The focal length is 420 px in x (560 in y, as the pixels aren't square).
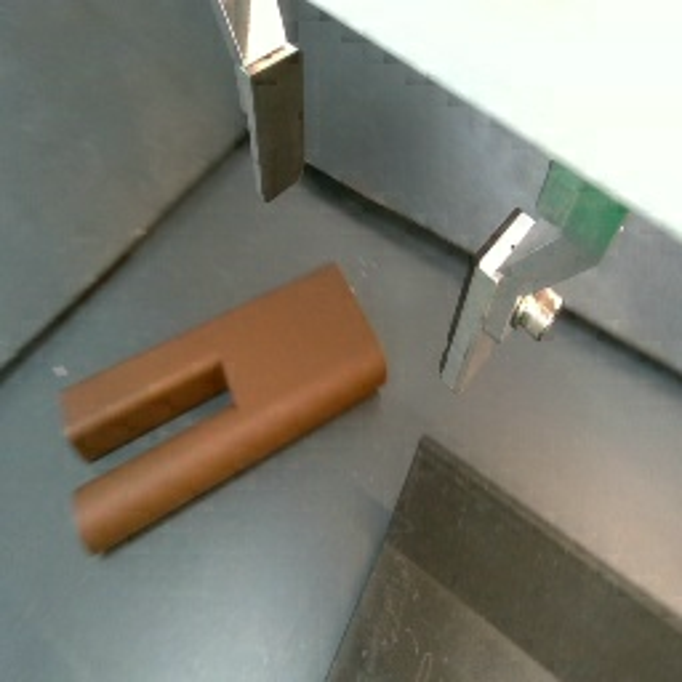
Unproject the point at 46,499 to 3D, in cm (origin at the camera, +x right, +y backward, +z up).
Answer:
(-13.8, -19.9, -5.6)

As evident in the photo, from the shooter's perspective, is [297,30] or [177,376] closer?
[177,376]

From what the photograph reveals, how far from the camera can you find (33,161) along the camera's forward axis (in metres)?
0.234

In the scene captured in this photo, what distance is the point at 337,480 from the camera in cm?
20.7

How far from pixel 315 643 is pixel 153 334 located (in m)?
0.156

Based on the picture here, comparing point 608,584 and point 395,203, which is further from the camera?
point 395,203

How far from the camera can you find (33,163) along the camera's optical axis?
234mm

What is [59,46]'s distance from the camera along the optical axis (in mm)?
243

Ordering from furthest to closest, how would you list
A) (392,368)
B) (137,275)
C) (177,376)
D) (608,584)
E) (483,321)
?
(137,275) > (392,368) > (177,376) > (608,584) > (483,321)

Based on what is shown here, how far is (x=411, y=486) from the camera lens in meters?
0.179

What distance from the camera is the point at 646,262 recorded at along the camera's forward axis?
23.2cm

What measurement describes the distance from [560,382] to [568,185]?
0.538 ft

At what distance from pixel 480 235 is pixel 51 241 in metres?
0.257

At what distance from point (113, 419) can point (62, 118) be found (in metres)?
0.145

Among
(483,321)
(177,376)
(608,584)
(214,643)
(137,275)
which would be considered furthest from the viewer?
(137,275)

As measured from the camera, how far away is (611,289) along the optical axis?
9.38 inches

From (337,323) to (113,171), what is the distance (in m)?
0.163

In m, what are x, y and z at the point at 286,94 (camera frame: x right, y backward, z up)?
(-0.017, -0.155, 0.070)

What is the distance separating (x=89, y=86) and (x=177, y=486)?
0.196 metres

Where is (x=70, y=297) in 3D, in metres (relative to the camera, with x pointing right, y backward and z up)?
(-0.155, -0.244, 0.021)

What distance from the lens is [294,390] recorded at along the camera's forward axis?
0.202 m

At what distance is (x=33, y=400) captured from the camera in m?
0.223

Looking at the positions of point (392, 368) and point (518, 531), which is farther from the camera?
point (392, 368)
